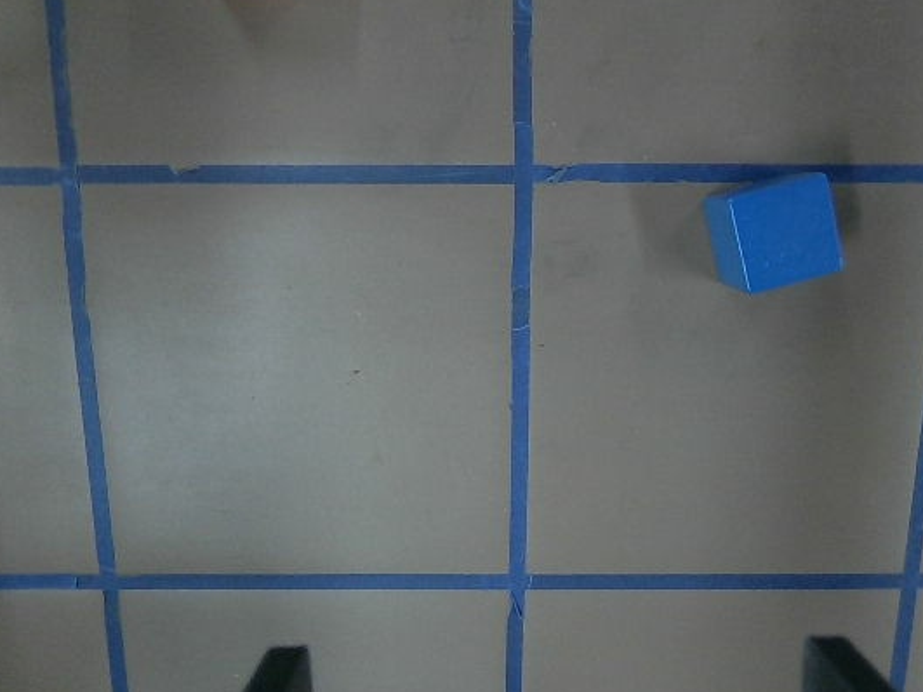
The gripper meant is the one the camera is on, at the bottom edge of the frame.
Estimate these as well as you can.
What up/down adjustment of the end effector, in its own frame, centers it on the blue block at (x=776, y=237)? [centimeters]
For the arm to point straight at the blue block at (x=776, y=237), its up/down shift in the end effector's frame is 9.5 cm up.

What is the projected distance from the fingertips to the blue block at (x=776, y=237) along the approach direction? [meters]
0.248 m or so.

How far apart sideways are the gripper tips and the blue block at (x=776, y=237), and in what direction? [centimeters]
Roughly 12.6 cm right for the blue block at (x=776, y=237).

